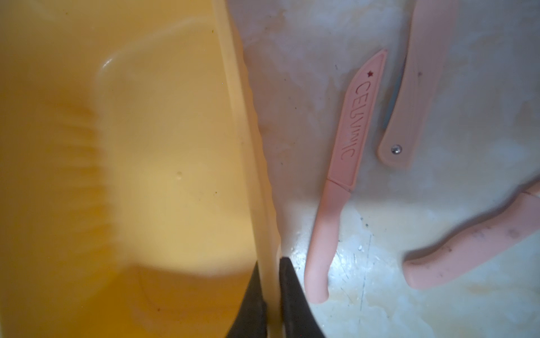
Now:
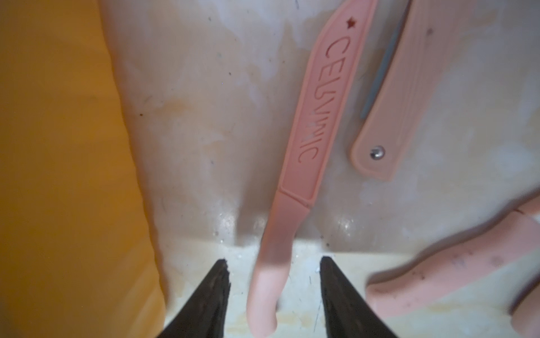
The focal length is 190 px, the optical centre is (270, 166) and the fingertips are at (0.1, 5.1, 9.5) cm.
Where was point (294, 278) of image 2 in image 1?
[341, 255]
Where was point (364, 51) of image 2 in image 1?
[379, 88]
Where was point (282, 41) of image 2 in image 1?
[328, 87]
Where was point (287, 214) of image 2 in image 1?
[334, 196]
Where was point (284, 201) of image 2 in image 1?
[332, 187]
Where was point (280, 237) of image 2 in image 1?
[330, 214]
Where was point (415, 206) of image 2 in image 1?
[434, 191]
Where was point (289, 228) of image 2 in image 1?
[336, 206]
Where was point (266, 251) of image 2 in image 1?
[320, 226]
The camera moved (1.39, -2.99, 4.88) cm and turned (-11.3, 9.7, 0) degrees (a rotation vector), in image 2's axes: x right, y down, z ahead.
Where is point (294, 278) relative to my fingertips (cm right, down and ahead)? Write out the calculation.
In image 1: (341, 255)
Lens distortion: small
Without the rotation = (341, 255) rotated by (11.3, -9.7, 0) degrees = (303, 210)
Parallax in y = 210 − 278 = -68 px
Pixels from centre = 210 − 166 = 44 px
Depth = (focal length × move down − pixels from centre × move ahead) ÷ parallax = (190 × (-2.99) − 44 × 4.88) ÷ (-68) = (-568.1 − 214.72) ÷ (-68) = -782.82 ÷ (-68) = 11.5 cm
Right of the camera ≈ 1.4 cm
Down from the camera ≈ 6.3 cm
From the fingertips = (right, down, depth) − fingertips = (1.4, 6.3, 11.5) − (0.1, 5.1, 9.5) = (1.3, 1.2, 2.0) cm
Between the fingers? no
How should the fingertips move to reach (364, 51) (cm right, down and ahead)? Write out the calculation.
In image 1: (379, 88)
Lens distortion: small
Without the rotation = (379, 88) rotated by (11.3, -9.7, 0) degrees = (348, 49)
Parallax in x = 348 − 364 = -16 px
Pixels from centre = 348 − 270 = 78 px
Depth = (focal length × move right − pixels from centre × move ahead) ÷ parallax = (190 × 1.39 − 78 × 4.88) ÷ (-16) = (264.1 − 380.64) ÷ (-16) = -116.54 ÷ (-16) = 7.3 cm
Right of the camera ≈ 3.6 cm
Down from the camera ≈ -4.1 cm
From the fingertips = (right, down, depth) − fingertips = (3.6, -4.1, 7.3) − (0.1, 5.1, 9.5) = (3.5, -9.2, -2.2) cm
Between the fingers? no
